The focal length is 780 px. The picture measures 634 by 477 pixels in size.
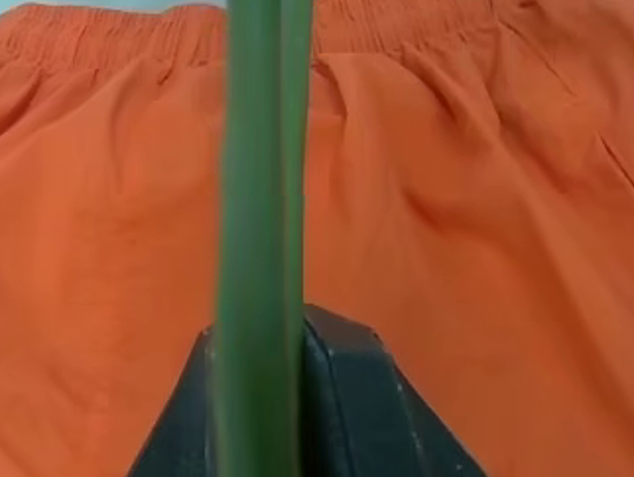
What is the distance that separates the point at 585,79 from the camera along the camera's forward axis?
23.2 cm

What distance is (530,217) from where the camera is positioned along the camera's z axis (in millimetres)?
212

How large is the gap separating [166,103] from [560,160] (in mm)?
111

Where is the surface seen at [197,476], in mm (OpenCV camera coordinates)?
(-10, 21, 66)

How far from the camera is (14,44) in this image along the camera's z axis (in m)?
0.247

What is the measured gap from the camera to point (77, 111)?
0.226m

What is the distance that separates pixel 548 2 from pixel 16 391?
0.608ft

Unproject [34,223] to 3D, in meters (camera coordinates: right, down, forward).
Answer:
(-0.078, -0.005, 0.208)

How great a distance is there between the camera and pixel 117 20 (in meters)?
0.249

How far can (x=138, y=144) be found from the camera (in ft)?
0.724

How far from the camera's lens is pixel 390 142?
0.749ft

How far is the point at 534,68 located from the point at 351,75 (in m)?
0.053

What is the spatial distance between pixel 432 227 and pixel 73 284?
0.321ft

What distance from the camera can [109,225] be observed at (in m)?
0.209

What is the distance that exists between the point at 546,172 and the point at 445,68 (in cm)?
4.7

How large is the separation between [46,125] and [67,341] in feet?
0.237

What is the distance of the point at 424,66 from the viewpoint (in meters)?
0.244

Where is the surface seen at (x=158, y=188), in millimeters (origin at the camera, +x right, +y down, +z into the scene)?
(-44, -14, 214)
